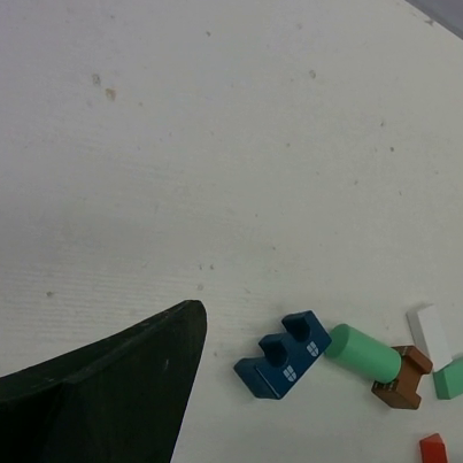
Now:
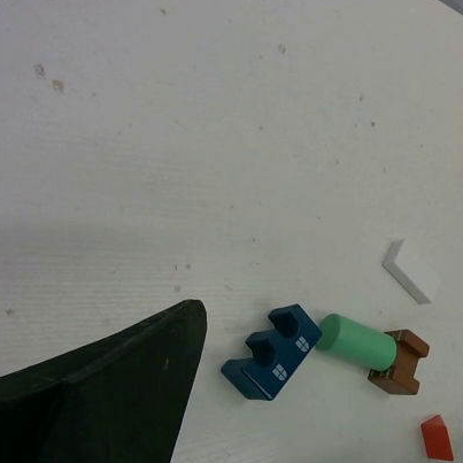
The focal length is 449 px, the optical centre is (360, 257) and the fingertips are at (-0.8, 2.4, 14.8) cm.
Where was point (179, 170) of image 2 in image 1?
[211, 178]
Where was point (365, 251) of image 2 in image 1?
[378, 267]
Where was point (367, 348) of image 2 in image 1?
[372, 360]
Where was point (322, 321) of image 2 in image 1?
[332, 329]
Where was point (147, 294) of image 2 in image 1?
[172, 290]
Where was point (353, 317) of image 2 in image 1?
[361, 329]
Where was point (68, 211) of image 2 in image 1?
[109, 207]
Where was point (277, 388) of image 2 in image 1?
[286, 388]
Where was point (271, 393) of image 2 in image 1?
[280, 392]
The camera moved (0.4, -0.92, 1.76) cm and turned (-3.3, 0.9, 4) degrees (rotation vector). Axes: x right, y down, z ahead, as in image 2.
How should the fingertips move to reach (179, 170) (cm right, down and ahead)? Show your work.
In image 1: (211, 178)
Lens distortion: small
With the camera's turn undone = (211, 178) rotated by (3.3, -0.9, -4) degrees = (195, 162)
Parallax in x = 195 − 179 = 16 px
Pixels from centre = 195 − 360 = -165 px
Depth = (focal length × move right − pixels from centre × move ahead) / parallax = (449 × 0.4 − (-165) × 1.76) / 16 = (179.6 − (-290.4)) / 16 = 470 / 16 = 29.4 cm
Right of the camera = (x − centre x) × depth / focal length = (179 − 360) × 29.4 / 449 = -11.9 cm
Down from the camera = (y − centre y) × depth / focal length = (170 − 257) × 29.4 / 449 = -5.7 cm
From the fingertips = (right, down, depth) − fingertips = (-11.9, -5.7, 29.4) − (-0.8, 2.4, 14.8) = (-11.1, -8.1, 14.6) cm
Between the fingers? no
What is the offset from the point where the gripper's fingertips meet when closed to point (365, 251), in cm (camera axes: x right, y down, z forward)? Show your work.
In image 1: (378, 267)
Lens distortion: small, but the parallax is too slight for a reliable depth
Depth by eye ≈ 39.3 cm
Right of the camera = (x − centre x) × depth / focal length = (365 − 360) × 39.3 / 449 = 0.4 cm
Down from the camera = (y − centre y) × depth / focal length = (251 − 257) × 39.3 / 449 = -0.5 cm
From the fingertips = (right, down, depth) − fingertips = (0.4, -0.5, 39.3) − (-0.8, 2.4, 14.8) = (1.2, -2.9, 24.5) cm
Between the fingers? no
